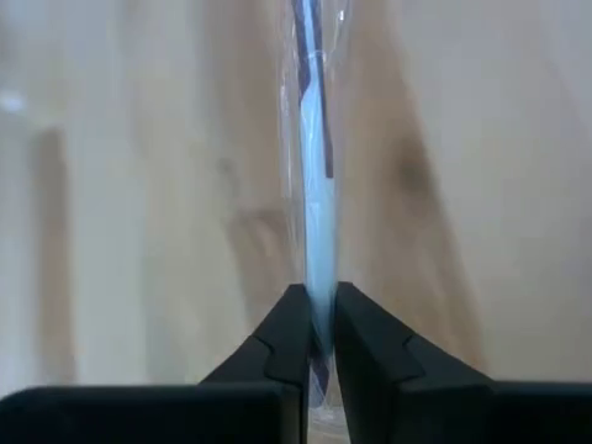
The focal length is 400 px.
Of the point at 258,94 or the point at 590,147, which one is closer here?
the point at 590,147

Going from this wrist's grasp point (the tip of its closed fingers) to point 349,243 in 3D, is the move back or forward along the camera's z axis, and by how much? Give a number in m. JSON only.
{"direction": "forward", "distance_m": 0.032}

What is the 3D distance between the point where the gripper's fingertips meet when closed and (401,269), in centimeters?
3.7

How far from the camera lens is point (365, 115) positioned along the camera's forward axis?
147mm

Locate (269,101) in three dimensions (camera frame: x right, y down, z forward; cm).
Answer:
(-1.1, -4.9, 16.4)

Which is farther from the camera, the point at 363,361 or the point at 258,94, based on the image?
the point at 258,94

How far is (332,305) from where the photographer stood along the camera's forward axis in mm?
94

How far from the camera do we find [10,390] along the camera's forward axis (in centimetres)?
20.1

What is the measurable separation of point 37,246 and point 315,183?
0.179 metres

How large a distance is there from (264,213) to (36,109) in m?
0.168

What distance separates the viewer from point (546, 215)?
0.119 metres

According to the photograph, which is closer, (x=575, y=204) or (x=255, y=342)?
(x=255, y=342)

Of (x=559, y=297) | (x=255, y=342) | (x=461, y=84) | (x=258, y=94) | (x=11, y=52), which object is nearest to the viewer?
(x=255, y=342)

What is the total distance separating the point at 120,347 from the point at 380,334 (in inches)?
5.63

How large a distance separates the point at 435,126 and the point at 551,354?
7.8cm

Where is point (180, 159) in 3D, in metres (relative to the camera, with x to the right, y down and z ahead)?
(-0.052, -0.028, 0.179)

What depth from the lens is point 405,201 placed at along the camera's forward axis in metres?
0.137

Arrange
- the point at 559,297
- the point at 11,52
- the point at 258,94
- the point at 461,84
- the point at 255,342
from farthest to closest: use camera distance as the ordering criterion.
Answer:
the point at 11,52
the point at 258,94
the point at 461,84
the point at 559,297
the point at 255,342

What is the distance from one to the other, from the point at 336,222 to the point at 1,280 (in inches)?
7.70

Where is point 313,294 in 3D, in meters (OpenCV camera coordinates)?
(0.004, 0.018, 0.097)

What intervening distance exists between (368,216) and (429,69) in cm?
5.5

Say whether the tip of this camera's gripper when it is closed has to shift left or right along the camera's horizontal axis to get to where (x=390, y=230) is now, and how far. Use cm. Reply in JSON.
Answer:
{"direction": "right", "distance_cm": 2.5}

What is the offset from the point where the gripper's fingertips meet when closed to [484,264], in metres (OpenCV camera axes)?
(0.051, -0.007, 0.014)

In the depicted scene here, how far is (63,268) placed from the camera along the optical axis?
19.9 centimetres

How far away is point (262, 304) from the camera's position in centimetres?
15.2

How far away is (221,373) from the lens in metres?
0.062

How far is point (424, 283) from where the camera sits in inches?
5.12
